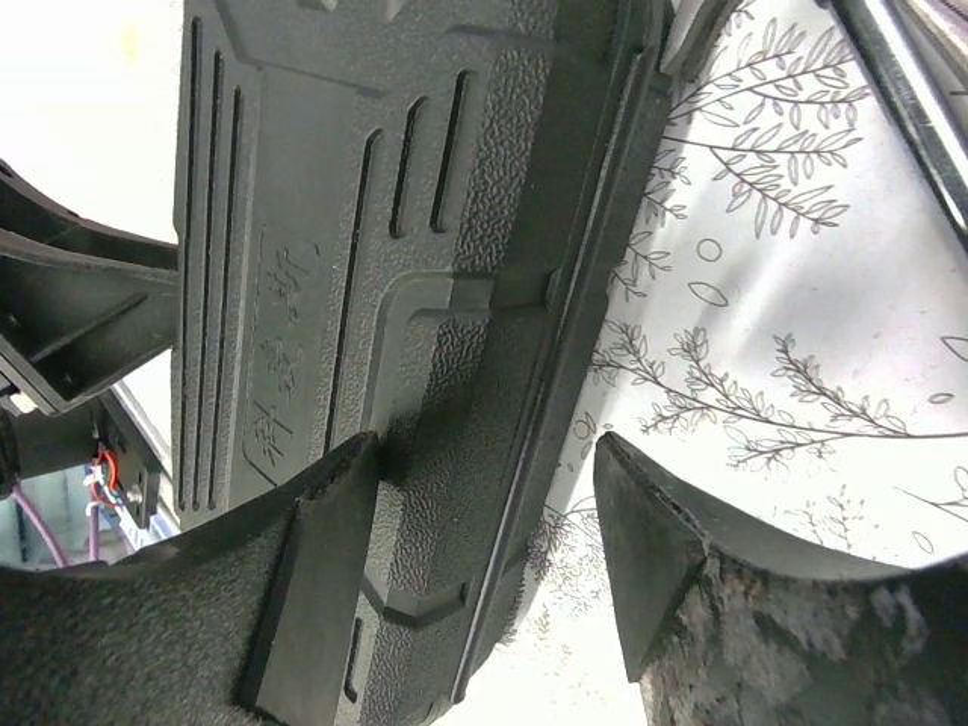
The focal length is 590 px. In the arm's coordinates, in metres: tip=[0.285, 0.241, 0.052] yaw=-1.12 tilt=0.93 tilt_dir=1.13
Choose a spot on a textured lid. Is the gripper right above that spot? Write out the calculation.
Textured lid: at (380, 273)
Spot straight below the gripper: (486, 443)
Error right in the image: about -0.015 m
Error up in the image: about 0.043 m
Image right, in the arm's axes = (cos(yaw), sin(yaw)) = (cos(-1.12), sin(-1.12)) = (0.436, -0.900)
Image up, in the arm's axes = (-sin(yaw), cos(yaw)) = (0.900, 0.436)
Move = error right * image right + error up * image up = -0.015 * (0.436, -0.900) + 0.043 * (0.900, 0.436) = (0.032, 0.032) m
Goal = tip + move = (0.285, 0.241) + (0.032, 0.032) = (0.317, 0.273) m
Length of the move = sqrt(0.032^2 + 0.032^2) = 0.045 m
Lined up (within 0.02 m)? 0.045 >= 0.02, so no
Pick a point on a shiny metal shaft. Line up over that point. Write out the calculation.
Shiny metal shaft: at (908, 91)
Spot straight below the gripper: (486, 443)
Error right in the image: about 0.075 m
Error up in the image: about 0.081 m
Image right, in the arm's axes = (cos(yaw), sin(yaw)) = (cos(-1.12), sin(-1.12)) = (0.436, -0.900)
Image up, in the arm's axes = (-sin(yaw), cos(yaw)) = (0.900, 0.436)
Move = error right * image right + error up * image up = 0.075 * (0.436, -0.900) + 0.081 * (0.900, 0.436) = (0.106, -0.032) m
Goal = tip + move = (0.285, 0.241) + (0.106, -0.032) = (0.391, 0.209) m
Length of the move = sqrt(0.106^2 + (-0.032)^2) = 0.111 m
Lined up before moving (within 0.02 m)? 0.111 >= 0.02, so no
